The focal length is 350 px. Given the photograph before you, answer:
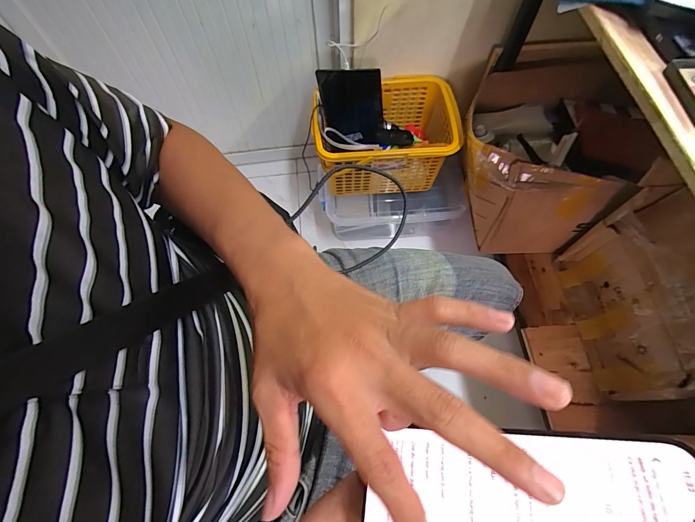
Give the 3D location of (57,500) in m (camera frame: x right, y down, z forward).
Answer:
(-0.137, 0.114, 0.167)

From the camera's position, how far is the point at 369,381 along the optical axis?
17.0 centimetres

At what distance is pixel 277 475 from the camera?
0.601ft

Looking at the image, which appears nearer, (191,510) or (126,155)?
(191,510)

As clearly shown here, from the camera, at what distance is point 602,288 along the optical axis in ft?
2.556

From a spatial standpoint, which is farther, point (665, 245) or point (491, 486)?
point (665, 245)

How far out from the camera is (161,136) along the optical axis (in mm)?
300

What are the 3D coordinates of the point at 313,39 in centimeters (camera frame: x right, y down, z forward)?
(-8.6, -56.0, 88.8)

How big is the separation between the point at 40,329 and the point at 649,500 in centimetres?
28.7

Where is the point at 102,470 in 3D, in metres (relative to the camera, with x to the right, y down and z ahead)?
(-0.131, 0.112, 0.188)

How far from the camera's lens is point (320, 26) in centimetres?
86.4

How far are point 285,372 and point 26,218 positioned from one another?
0.498 feet

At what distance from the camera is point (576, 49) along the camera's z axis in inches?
31.93

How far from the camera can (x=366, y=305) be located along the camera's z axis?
20.7 centimetres

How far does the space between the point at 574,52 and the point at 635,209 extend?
1.331ft

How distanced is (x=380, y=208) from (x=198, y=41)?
60.3 cm

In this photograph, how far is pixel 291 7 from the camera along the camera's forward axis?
0.837 m

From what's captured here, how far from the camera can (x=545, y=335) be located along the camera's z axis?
2.743 feet

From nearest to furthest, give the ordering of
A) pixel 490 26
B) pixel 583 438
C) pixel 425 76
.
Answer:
pixel 583 438 → pixel 490 26 → pixel 425 76

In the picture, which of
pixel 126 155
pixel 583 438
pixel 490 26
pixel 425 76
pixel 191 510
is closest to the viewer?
pixel 583 438

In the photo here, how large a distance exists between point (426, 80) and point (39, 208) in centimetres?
89.8

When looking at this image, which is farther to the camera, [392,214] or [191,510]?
[392,214]

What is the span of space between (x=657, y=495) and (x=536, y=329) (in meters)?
0.775
